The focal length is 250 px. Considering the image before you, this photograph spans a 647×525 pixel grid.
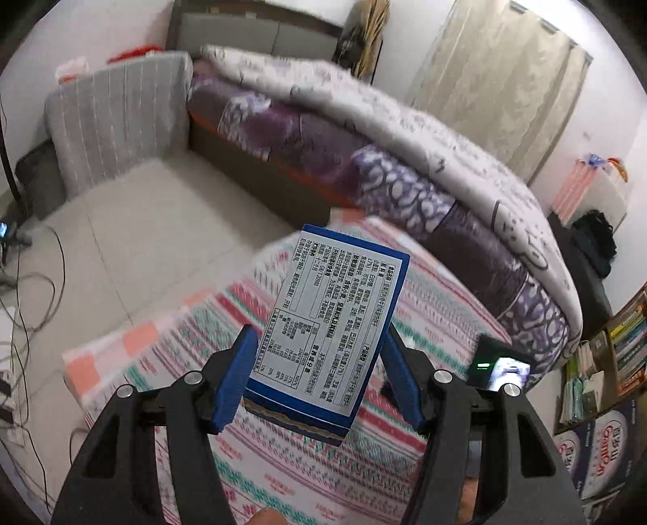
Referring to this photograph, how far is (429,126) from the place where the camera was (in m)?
1.090

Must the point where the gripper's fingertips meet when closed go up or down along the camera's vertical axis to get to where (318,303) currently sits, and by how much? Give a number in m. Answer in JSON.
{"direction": "up", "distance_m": 0.019}

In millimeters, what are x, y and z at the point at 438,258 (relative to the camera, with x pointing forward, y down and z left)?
(522, -21, -272)

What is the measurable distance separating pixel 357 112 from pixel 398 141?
0.162 meters

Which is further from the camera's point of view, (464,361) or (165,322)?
(464,361)

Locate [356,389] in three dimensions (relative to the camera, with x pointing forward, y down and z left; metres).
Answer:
(0.099, 0.053, -0.017)

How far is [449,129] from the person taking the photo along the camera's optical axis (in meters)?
1.282

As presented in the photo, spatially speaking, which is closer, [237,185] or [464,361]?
[464,361]

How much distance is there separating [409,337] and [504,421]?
1.089 feet

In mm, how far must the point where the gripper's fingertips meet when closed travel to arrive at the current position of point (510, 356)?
170

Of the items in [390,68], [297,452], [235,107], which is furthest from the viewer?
[390,68]

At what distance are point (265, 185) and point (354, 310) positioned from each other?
789 mm

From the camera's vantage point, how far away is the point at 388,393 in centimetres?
30.1

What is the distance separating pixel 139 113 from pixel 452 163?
1.171m

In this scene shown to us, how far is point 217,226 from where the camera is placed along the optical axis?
0.769 metres

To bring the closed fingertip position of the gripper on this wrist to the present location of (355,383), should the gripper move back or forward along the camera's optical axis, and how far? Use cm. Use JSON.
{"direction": "back", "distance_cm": 3.1}

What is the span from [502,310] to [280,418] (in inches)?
22.89

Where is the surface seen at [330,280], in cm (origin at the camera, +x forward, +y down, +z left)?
(11.4, 0.6, -0.6)

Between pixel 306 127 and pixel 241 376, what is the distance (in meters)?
0.703

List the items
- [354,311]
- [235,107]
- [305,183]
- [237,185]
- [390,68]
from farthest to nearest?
[390,68]
[237,185]
[235,107]
[305,183]
[354,311]

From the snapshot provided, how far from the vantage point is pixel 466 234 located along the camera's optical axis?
0.491 meters

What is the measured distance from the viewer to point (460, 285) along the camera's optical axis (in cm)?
48.5

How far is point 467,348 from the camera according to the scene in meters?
0.372

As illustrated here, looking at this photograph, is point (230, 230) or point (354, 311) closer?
point (354, 311)

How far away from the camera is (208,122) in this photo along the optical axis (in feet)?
2.633

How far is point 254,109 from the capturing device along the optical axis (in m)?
0.691

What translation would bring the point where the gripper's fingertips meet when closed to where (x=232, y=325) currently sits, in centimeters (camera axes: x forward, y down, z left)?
(17.4, 4.1, 11.1)
